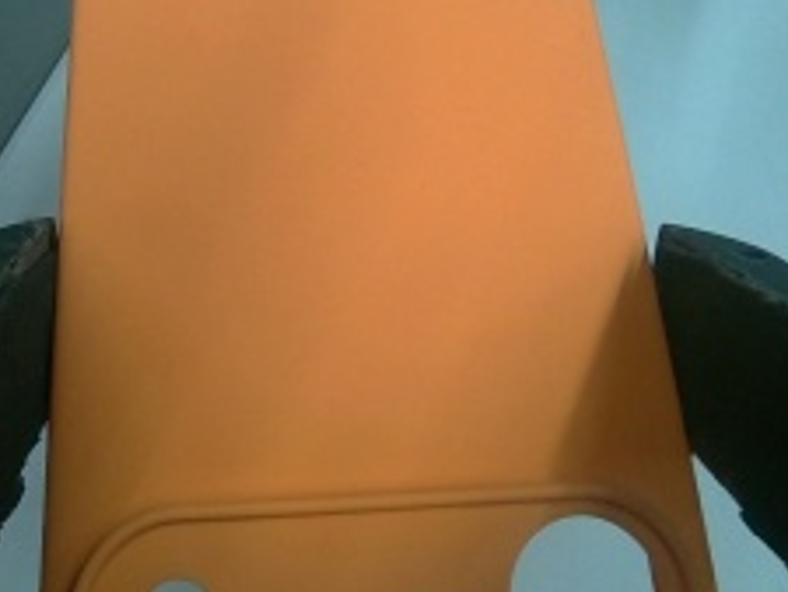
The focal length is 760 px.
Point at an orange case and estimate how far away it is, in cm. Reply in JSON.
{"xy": [365, 383], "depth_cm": 7.9}
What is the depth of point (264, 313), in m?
0.082
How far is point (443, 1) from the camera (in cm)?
9.7
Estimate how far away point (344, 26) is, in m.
0.095
